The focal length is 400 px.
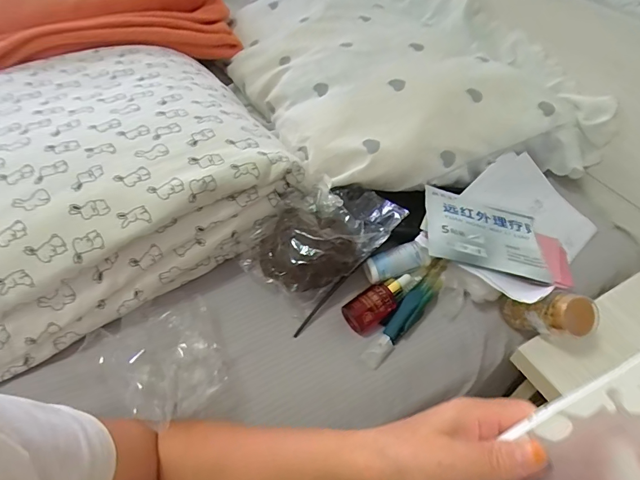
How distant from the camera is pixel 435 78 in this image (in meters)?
0.528

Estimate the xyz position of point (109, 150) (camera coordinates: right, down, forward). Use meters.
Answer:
(-0.224, -0.095, 0.422)

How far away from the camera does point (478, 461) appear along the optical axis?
22.7cm

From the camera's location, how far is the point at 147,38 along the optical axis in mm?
619

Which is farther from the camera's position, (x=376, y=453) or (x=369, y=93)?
(x=369, y=93)

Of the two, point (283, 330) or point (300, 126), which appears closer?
point (283, 330)

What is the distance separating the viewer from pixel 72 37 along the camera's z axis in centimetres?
60.1

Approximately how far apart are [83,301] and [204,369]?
0.141 meters

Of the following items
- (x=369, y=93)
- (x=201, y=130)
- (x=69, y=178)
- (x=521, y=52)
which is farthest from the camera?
(x=521, y=52)

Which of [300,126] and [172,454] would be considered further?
[300,126]

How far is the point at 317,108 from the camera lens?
53.1 cm

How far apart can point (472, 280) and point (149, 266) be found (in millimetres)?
343

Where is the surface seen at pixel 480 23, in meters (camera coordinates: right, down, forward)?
(0.263, -0.354, 0.649)

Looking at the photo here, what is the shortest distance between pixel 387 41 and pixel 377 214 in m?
0.281

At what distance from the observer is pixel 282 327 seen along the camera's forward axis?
43.8 cm

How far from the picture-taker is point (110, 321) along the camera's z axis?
420mm

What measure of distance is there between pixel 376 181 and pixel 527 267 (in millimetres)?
196

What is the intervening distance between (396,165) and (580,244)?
252mm

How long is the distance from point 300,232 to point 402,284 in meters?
0.137

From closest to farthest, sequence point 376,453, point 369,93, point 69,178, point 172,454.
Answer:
point 376,453, point 172,454, point 69,178, point 369,93

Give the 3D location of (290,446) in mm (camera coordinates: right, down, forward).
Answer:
(-21, 151, 291)

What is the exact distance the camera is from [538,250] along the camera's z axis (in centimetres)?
45.7

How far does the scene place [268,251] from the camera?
1.451 feet
